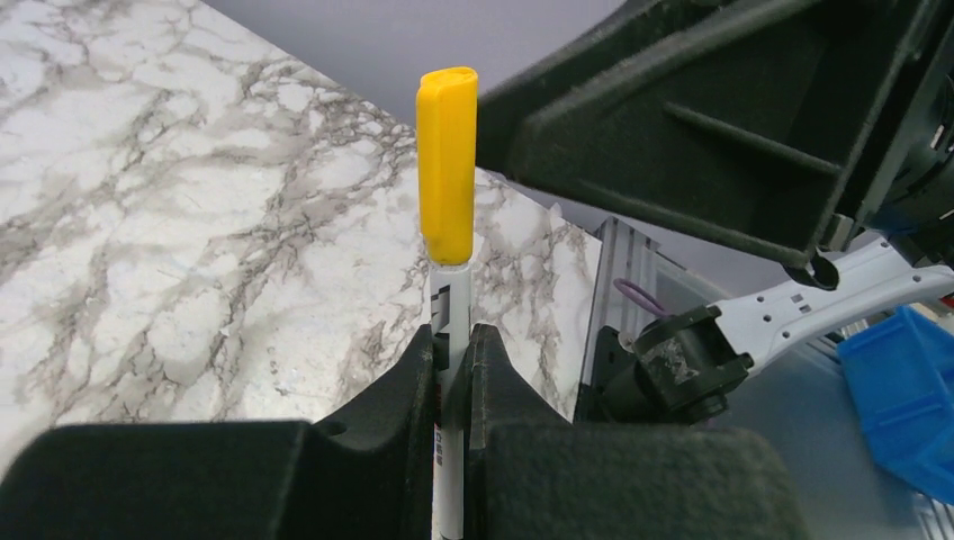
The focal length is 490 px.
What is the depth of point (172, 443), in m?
0.033
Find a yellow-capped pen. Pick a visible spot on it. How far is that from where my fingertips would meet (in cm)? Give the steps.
Where the fingertips would meet: pixel (457, 336), depth: about 14.9 cm
Yellow-capped pen: pixel (448, 84), depth: about 9.6 cm
Forward = object depth - fingertip depth = 9.6 - 14.9 = -5.3 cm
Right of the fingertips: about 0.1 cm
Down from the fingertips: about -5.6 cm
Total distance = sqrt(forward^2 + right^2 + down^2) = sqrt((-5.3)^2 + 0.1^2 + (-5.6)^2) = 7.7 cm
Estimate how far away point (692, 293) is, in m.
0.704
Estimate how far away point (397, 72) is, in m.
0.648
